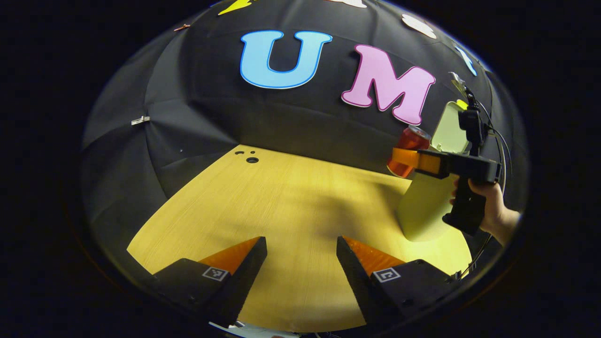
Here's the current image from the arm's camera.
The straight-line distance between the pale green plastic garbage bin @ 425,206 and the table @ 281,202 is 16 inches.
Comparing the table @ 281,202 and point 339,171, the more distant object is point 339,171.
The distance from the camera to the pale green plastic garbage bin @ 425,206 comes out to 12 inches.
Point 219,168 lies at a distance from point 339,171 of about 20 inches.
